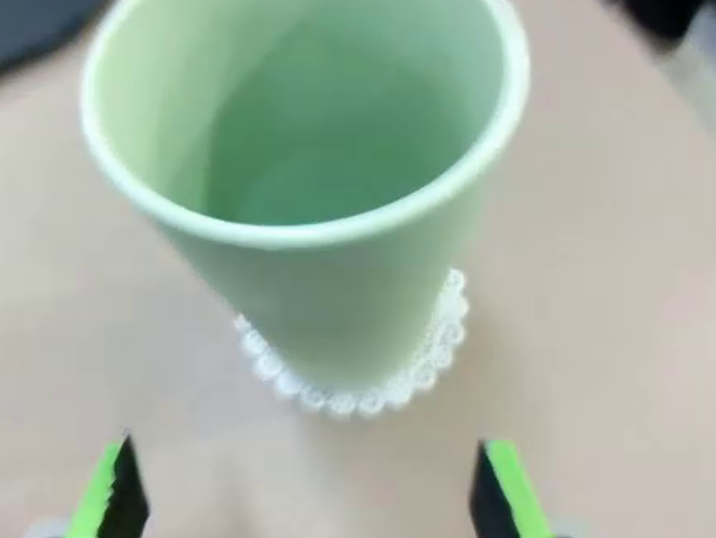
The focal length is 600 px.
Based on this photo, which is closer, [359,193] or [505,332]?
[359,193]

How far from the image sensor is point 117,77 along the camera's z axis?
4.62 inches

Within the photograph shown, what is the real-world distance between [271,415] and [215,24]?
15.8cm

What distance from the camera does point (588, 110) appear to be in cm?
29.7

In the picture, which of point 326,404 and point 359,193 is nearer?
point 359,193

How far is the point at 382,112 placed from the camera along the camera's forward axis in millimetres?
173

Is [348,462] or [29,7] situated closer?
[348,462]

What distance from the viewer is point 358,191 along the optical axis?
0.682 ft

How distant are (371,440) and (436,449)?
0.086 ft

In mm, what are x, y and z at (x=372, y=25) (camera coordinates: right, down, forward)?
(5, -63, 148)

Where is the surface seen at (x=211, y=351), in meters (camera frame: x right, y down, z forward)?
(-0.062, 0.035, 0.252)

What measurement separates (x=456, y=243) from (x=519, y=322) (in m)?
0.135

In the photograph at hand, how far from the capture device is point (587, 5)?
33.1 cm

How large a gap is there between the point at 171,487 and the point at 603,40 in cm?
32.8

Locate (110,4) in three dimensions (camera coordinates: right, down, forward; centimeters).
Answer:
(-16.1, -17.9, 35.3)

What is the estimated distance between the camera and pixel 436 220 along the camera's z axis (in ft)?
0.332

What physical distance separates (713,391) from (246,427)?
8.12 inches

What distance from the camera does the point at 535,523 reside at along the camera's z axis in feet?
0.334

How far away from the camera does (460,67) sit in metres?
0.137

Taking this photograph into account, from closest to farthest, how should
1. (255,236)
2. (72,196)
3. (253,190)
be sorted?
(255,236) → (253,190) → (72,196)

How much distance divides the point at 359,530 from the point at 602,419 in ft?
0.359

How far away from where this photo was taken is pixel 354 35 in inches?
6.00

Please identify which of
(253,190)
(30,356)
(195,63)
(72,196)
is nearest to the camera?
(195,63)
